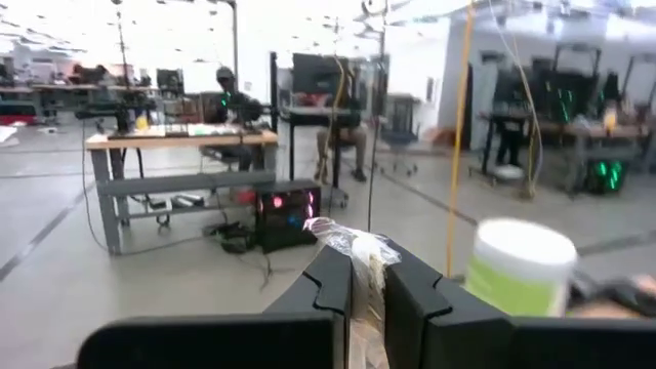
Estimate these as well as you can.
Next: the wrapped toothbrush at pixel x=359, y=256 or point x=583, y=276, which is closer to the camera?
the wrapped toothbrush at pixel x=359, y=256
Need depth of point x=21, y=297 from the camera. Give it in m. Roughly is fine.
roughly 1.9 meters
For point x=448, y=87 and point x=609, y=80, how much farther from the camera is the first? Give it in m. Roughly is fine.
roughly 1.2 meters
